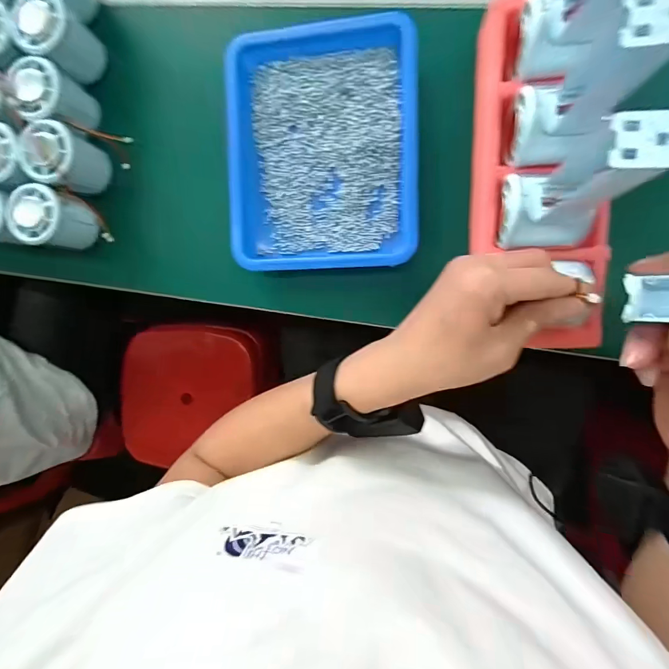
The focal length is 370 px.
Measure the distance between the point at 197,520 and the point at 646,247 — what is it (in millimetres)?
479

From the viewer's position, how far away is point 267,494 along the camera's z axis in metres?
0.27

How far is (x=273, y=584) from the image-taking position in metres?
0.19

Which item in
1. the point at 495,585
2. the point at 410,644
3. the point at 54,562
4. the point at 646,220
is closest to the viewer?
the point at 410,644

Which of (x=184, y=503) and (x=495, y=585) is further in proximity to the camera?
(x=184, y=503)

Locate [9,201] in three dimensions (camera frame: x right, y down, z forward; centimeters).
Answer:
(-31.8, -13.1, 35.0)

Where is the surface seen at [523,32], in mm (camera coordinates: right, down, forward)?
(140, -224, 270)

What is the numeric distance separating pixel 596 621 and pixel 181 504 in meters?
0.26

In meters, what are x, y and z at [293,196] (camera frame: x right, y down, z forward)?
(-0.041, -0.138, 0.360)

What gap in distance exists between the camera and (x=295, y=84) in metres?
0.35

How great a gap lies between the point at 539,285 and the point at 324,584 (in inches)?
8.10

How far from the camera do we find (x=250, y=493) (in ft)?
0.88

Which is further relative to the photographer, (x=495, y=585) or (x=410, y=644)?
(x=495, y=585)

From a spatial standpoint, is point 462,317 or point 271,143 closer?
point 462,317

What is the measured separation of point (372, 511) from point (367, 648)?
94 mm

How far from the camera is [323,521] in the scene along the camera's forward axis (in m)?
0.24

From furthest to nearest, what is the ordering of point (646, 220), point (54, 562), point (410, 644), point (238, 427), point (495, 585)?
point (646, 220) > point (238, 427) > point (54, 562) > point (495, 585) > point (410, 644)

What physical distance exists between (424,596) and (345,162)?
0.34m

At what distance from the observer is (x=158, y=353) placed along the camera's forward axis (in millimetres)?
684

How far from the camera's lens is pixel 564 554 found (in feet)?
0.83

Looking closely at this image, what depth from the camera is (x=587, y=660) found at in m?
0.18

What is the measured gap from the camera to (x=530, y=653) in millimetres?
175

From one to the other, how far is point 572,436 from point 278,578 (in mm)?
437
